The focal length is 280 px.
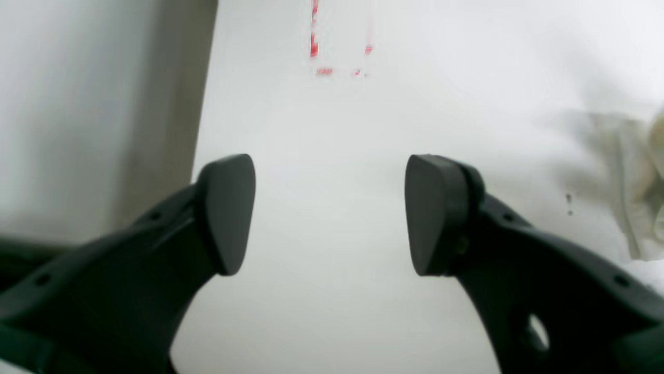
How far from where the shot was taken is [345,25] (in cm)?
40.1

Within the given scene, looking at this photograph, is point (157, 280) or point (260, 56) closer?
point (157, 280)

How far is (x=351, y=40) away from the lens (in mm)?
394

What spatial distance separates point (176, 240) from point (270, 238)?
26.5 cm

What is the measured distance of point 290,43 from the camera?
1.313ft

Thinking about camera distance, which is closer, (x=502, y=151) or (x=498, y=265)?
(x=498, y=265)

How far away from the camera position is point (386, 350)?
288mm

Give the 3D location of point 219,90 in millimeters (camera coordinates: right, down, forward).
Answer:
(-164, -138, 388)

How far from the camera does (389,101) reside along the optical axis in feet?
1.20

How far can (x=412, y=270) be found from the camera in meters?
0.31

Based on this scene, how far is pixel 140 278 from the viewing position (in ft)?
0.21

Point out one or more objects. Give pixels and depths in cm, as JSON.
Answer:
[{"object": "shirt", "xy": [637, 191], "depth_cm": 29.6}]

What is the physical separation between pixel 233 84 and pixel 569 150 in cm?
42.8

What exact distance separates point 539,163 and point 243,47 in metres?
0.41

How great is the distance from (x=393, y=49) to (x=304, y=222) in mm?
262

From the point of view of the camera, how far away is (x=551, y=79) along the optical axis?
1.136ft

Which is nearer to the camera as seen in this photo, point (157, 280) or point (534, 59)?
point (157, 280)

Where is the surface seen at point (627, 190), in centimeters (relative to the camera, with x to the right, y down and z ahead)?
(31.3, 0.0, 29.8)
